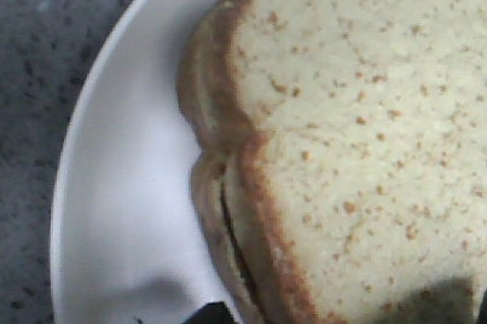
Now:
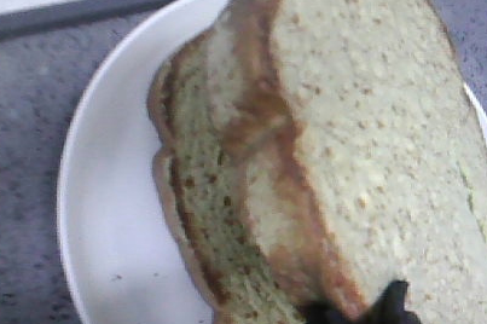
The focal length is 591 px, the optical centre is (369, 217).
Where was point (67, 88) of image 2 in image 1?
[76, 34]
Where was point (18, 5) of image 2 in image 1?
out of view
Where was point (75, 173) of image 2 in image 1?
[82, 171]
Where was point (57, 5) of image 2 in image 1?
out of view
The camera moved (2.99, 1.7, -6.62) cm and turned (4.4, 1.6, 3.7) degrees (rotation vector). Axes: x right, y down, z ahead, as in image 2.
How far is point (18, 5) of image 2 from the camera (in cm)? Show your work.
In image 1: out of view, so can't triangulate
Depth by eye: about 19.0 cm
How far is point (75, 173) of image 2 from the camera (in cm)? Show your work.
In image 1: (82, 171)
Lens distortion: small
With the camera's turn undone = (82, 171) rotated by (-4.4, -1.6, -3.7) degrees = (61, 235)
Parallax in y = 235 - 173 = 62 px
Pixels from centre = 235 - 217 = 18 px
Depth = (focal length * move down - pixels from centre * move ahead) / parallax = (591 * 1.7 - 18 * (-6.62)) / 62 = (1004.7 - (-119.16)) / 62 = 1123.86 / 62 = 18.1 cm
